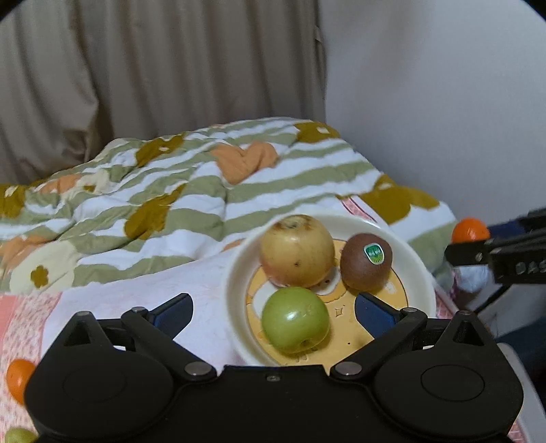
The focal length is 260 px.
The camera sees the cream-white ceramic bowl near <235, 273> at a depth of 24.2 centimetres.
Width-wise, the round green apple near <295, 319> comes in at 5.3 centimetres.
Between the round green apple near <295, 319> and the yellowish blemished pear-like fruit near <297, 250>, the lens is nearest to the round green apple.
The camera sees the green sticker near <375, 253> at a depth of 22.6 centimetres.
